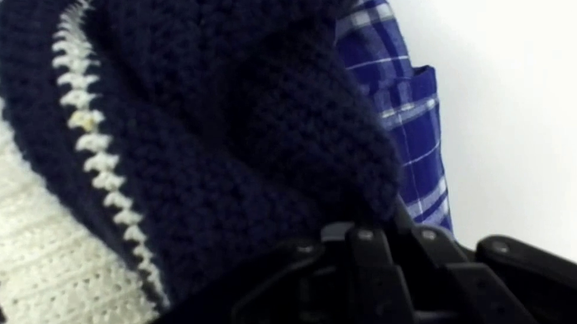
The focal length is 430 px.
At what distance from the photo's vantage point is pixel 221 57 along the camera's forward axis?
0.14 m

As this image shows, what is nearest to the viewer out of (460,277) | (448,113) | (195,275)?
(460,277)

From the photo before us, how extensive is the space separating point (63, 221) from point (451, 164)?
0.781 feet

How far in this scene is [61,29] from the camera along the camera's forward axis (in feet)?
0.49

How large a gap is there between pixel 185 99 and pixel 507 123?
23.8cm

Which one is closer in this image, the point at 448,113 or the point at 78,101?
the point at 78,101

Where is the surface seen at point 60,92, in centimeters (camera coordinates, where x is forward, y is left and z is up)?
(14.2, 7.4, 2.3)

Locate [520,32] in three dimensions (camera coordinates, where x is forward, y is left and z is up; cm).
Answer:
(28.6, -15.3, 8.6)

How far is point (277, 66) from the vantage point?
148 millimetres

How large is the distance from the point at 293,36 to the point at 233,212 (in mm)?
65

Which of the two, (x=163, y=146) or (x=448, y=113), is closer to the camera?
(x=163, y=146)

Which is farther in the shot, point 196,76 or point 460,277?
point 196,76

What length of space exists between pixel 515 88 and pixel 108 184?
26.6 centimetres

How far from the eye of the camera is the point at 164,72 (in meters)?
0.14

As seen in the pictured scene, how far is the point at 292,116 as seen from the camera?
0.474 ft

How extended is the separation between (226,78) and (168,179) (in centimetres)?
3.9

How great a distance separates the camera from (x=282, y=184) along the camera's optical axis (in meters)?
0.14

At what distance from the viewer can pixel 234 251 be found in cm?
12.9

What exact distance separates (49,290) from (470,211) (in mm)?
258

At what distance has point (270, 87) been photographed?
0.15m

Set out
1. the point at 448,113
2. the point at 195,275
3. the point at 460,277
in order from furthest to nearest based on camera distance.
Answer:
the point at 448,113 → the point at 195,275 → the point at 460,277

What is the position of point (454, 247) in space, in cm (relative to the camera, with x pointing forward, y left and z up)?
(12.2, -4.7, -2.4)

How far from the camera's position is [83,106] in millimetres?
139
